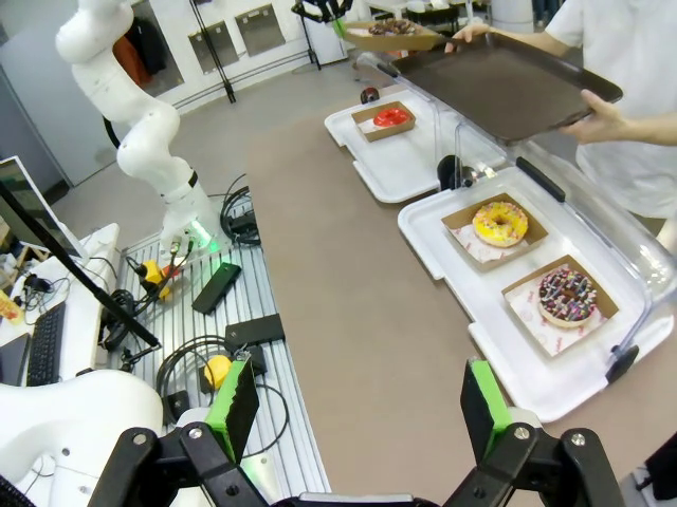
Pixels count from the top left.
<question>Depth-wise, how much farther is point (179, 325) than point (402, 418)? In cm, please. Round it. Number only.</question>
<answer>40</answer>
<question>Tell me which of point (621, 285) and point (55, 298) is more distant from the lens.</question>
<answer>point (55, 298)</answer>
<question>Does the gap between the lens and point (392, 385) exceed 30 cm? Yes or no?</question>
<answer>Yes</answer>
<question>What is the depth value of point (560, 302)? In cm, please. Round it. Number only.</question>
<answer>48</answer>
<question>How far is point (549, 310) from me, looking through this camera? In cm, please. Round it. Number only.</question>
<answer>49</answer>
